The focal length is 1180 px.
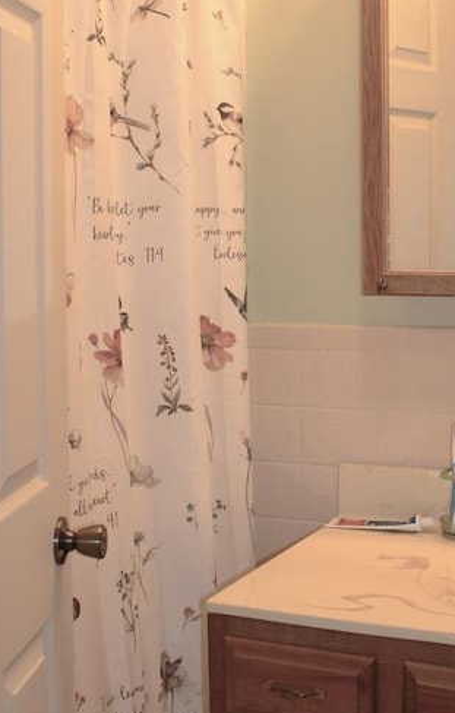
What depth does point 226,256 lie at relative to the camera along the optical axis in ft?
7.44

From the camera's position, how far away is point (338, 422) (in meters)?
2.33

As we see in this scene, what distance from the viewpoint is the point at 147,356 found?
2.18m

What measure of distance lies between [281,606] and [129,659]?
39cm

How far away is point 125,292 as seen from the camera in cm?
212

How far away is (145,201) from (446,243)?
0.55m

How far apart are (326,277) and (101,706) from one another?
0.90 meters

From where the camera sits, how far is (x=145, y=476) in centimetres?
218

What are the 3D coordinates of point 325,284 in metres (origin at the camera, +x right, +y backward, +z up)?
(0.19, -2.33, 0.14)

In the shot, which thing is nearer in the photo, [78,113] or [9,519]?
[9,519]

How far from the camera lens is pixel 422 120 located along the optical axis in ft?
6.91

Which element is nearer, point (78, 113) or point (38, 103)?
point (38, 103)

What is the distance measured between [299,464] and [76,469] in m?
0.58

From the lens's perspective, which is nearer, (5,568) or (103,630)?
(5,568)

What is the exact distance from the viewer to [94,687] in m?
2.03

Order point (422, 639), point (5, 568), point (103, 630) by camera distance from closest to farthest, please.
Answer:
point (5, 568), point (422, 639), point (103, 630)

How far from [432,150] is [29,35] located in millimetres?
886

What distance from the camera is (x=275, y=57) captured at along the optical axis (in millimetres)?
2322

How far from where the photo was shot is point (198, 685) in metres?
2.28

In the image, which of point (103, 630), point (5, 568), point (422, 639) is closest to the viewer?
point (5, 568)

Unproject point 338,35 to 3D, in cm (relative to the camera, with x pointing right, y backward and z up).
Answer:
(21, -226, 62)

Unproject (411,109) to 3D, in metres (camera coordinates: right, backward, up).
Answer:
(0.33, -2.11, 0.45)

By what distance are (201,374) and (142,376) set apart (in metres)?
0.11
